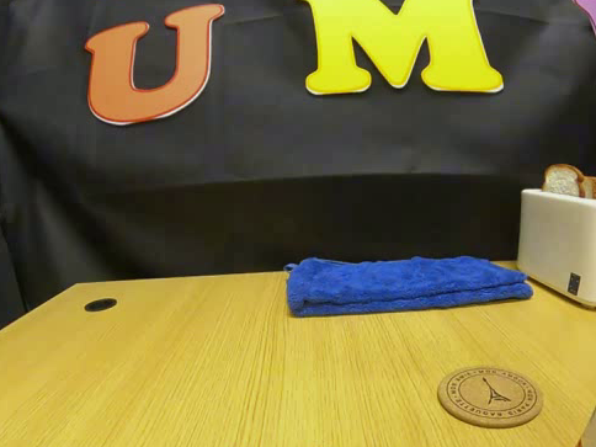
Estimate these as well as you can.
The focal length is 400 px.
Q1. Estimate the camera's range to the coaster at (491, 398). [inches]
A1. 10.1 inches

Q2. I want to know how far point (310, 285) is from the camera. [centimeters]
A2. 51.8 centimeters

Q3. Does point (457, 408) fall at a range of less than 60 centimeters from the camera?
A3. yes

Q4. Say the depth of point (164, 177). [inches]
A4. 27.5 inches

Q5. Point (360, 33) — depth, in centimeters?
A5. 63.2 centimeters

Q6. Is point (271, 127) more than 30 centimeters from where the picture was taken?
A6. yes

